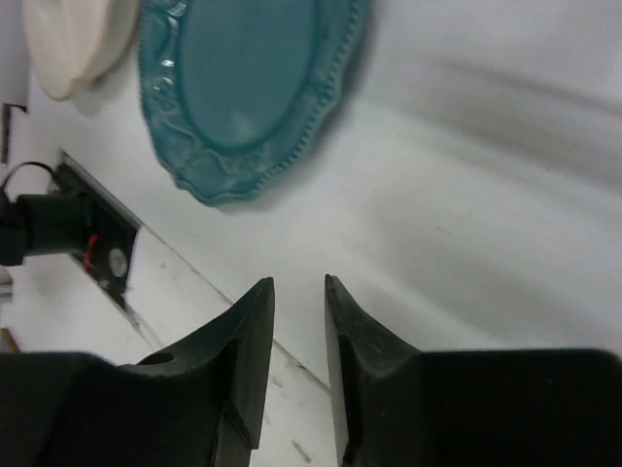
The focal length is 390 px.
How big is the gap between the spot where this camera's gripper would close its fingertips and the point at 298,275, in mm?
91

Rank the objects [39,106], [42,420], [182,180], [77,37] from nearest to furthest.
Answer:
[42,420] → [182,180] → [77,37] → [39,106]

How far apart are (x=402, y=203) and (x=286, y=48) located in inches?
4.60

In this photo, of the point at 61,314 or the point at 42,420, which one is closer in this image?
the point at 42,420

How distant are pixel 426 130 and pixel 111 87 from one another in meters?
0.338

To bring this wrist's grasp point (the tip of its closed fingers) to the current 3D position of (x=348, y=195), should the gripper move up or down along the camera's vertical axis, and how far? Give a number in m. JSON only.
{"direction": "up", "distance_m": 0.042}

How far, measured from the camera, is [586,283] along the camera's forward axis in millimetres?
147

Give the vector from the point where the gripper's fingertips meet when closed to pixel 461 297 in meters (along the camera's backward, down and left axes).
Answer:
(-0.029, 0.009, -0.074)

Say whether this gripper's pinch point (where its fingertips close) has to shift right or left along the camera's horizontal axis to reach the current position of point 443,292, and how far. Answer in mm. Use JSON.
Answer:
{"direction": "right", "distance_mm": 68}

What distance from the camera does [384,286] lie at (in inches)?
7.98

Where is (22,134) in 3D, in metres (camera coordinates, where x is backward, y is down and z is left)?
(-0.551, -0.147, 0.421)

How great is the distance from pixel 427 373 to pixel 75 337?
0.565 m

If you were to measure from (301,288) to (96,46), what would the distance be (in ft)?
0.872

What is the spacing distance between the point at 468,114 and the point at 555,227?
6.1 cm

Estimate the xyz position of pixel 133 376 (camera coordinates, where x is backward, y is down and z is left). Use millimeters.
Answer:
(-41, 15, 19)

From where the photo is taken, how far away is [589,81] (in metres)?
0.143

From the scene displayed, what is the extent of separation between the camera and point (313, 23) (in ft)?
0.693

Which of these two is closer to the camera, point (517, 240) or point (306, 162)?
point (517, 240)

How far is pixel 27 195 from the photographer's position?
0.371 metres

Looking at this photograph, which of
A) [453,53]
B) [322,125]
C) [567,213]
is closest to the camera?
[567,213]

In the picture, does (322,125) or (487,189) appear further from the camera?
(322,125)

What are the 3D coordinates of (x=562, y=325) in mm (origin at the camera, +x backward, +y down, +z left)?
(-153, 36, -100)

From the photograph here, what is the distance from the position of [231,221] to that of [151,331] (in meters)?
0.159

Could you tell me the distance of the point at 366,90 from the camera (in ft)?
0.665

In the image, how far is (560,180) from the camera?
15.0 centimetres

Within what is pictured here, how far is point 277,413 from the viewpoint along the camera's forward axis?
0.256 meters

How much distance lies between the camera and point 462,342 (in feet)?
0.586
